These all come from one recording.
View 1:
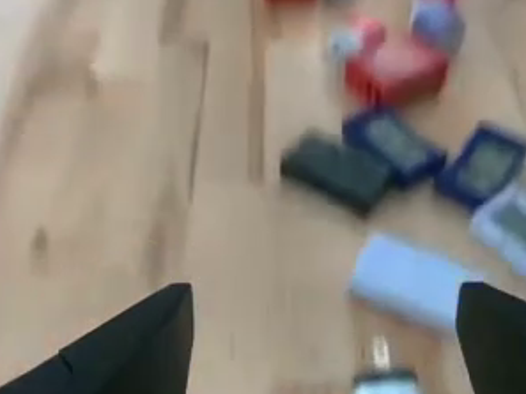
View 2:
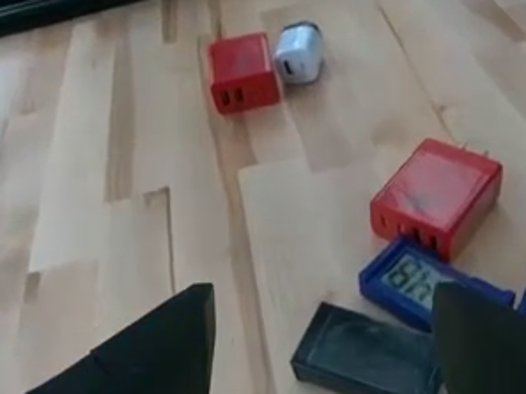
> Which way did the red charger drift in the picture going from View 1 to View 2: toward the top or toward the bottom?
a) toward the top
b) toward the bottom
b) toward the bottom
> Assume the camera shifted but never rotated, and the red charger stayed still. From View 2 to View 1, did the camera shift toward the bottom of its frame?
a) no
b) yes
b) yes
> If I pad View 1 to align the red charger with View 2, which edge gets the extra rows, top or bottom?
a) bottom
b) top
b) top
